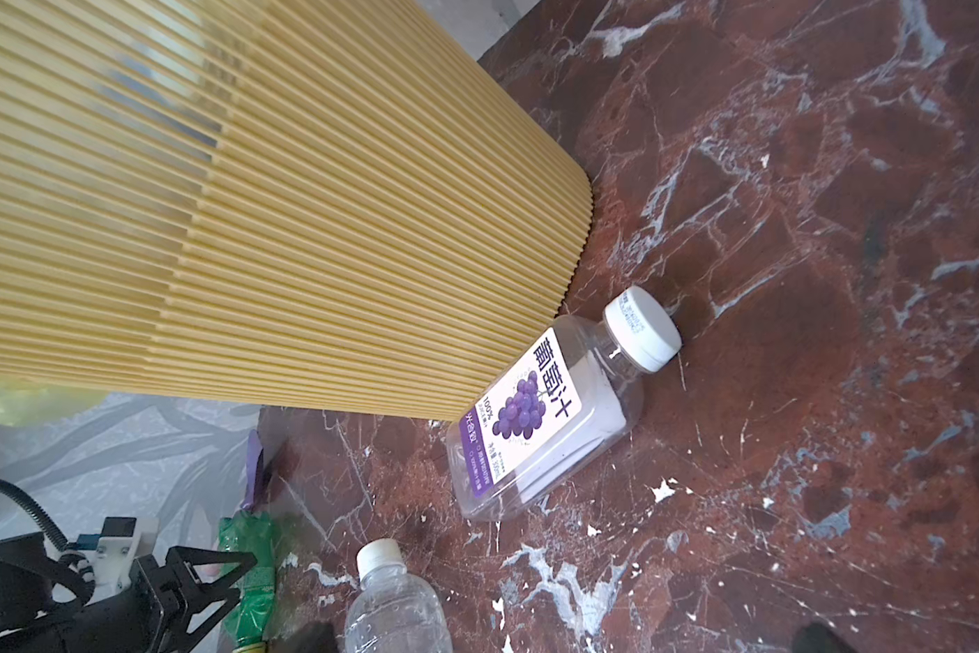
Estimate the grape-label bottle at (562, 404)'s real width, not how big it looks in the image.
6.9cm
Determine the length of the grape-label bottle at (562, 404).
16.1cm
